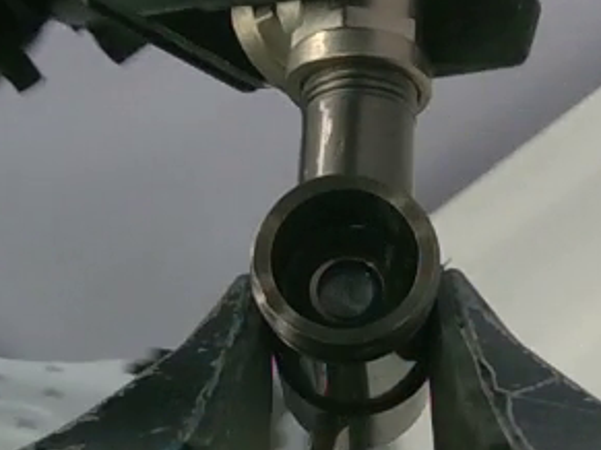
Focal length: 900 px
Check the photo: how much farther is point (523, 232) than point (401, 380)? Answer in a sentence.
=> I'd say 453 mm.
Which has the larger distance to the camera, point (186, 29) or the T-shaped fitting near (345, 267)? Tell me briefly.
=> Point (186, 29).
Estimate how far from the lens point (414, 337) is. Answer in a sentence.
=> Its depth is about 127 mm.
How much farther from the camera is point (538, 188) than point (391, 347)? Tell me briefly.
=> Looks like 486 mm.
